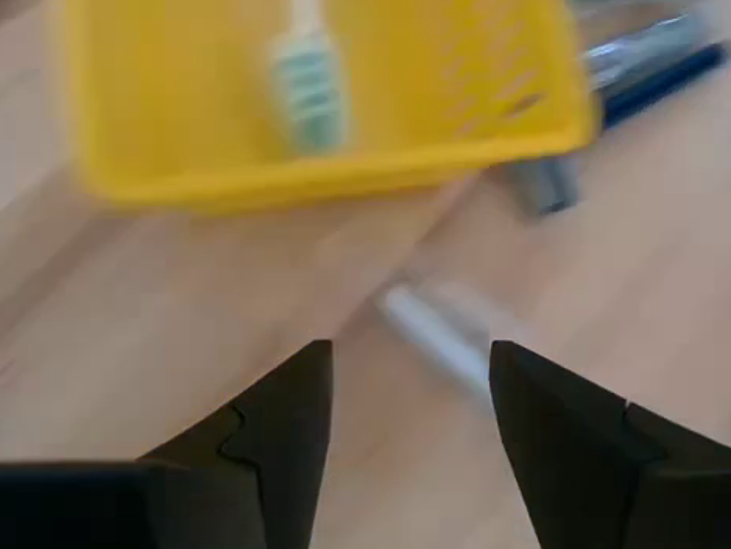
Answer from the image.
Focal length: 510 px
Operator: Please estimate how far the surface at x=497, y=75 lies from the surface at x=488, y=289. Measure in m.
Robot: roughly 0.064 m
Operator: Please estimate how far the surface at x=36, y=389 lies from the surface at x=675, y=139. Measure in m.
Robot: roughly 0.227 m
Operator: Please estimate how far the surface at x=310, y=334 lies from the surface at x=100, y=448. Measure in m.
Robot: roughly 0.062 m
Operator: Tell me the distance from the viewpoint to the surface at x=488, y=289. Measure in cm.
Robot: roughly 16.2 cm
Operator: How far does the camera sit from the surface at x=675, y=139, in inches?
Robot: roughly 7.5 in
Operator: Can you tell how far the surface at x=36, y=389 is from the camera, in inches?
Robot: roughly 5.1 in
